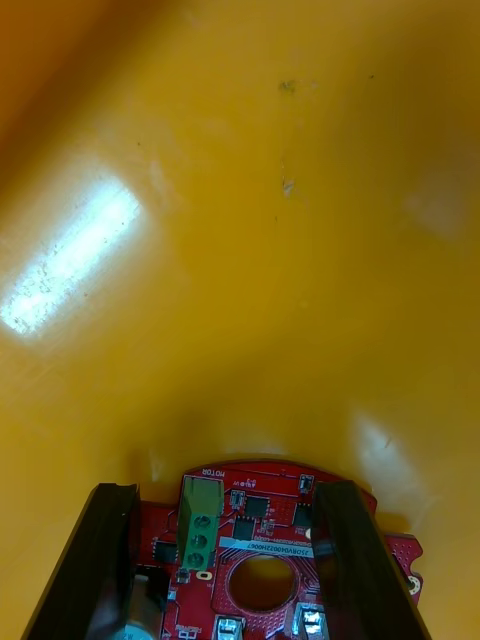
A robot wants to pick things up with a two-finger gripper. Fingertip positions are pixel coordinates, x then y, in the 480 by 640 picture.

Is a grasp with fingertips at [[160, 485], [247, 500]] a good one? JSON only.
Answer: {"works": true}

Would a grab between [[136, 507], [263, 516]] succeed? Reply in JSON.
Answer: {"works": true}

